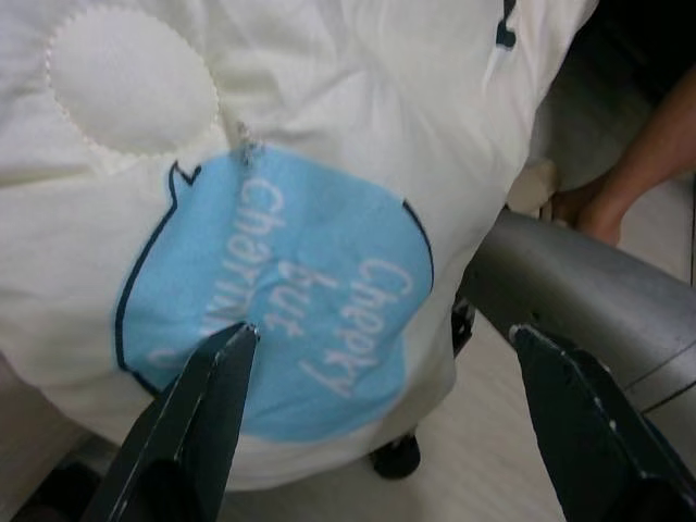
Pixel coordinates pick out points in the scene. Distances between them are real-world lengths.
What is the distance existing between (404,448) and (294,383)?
501 millimetres

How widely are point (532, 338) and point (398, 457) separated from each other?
1.708 ft

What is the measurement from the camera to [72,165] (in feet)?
0.31

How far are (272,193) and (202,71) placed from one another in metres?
0.03

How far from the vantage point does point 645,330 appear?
0.22 meters

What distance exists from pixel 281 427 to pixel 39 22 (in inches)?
4.40

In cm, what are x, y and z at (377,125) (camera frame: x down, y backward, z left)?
(-3.5, -11.7, -0.7)

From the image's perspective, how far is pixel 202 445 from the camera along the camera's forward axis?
74 mm

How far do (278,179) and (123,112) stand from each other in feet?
0.12

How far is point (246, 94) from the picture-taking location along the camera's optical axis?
4.20 inches

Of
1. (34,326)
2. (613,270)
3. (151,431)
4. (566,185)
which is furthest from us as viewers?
(566,185)

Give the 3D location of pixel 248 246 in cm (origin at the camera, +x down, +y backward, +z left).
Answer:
(-0.3, -10.7, 2.5)

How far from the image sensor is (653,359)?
211 millimetres

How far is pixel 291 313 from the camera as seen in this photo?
0.375 ft

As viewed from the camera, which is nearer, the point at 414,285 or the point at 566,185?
the point at 414,285

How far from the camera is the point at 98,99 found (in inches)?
3.72

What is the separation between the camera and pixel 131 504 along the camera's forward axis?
63 mm

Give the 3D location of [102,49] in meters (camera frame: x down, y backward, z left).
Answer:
(-0.044, -0.093, 0.053)

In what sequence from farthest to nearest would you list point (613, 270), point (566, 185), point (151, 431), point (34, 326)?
point (566, 185)
point (613, 270)
point (34, 326)
point (151, 431)

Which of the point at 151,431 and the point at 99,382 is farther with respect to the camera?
the point at 99,382

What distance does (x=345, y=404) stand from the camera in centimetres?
13.1

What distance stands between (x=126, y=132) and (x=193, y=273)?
1.38 inches

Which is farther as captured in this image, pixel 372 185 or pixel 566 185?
pixel 566 185
